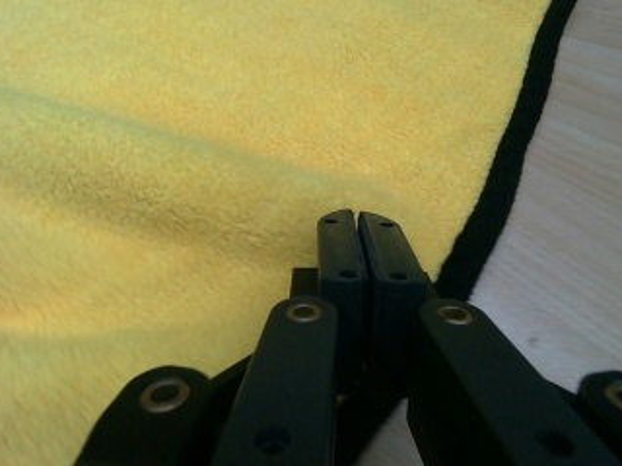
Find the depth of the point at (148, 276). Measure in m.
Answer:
~0.097 m
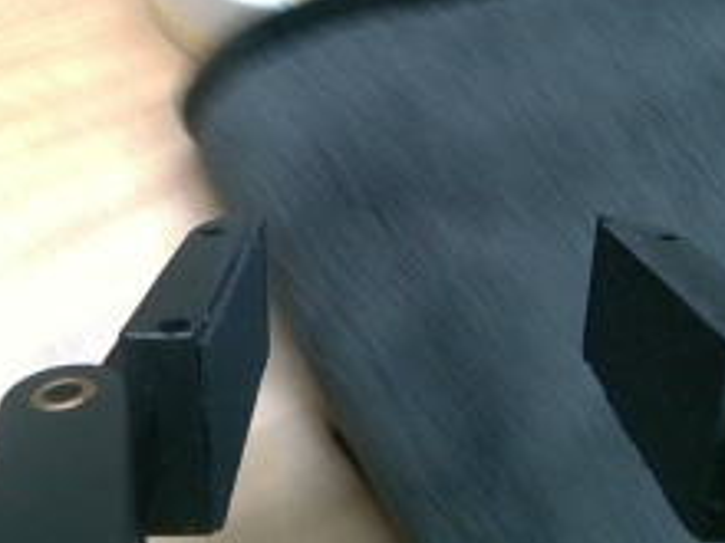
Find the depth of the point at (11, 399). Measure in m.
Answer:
~0.065 m
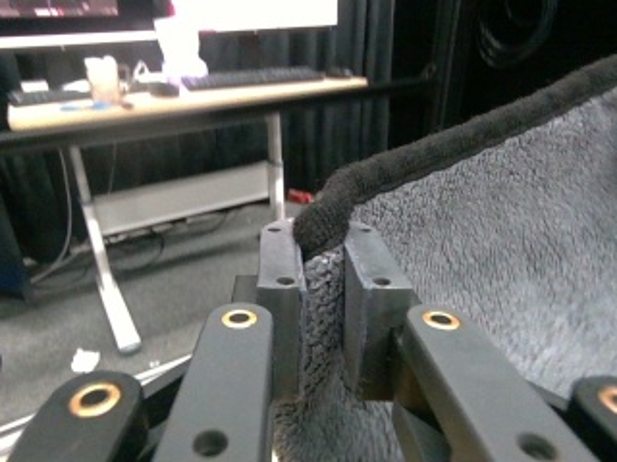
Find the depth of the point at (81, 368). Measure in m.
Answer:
~1.179 m
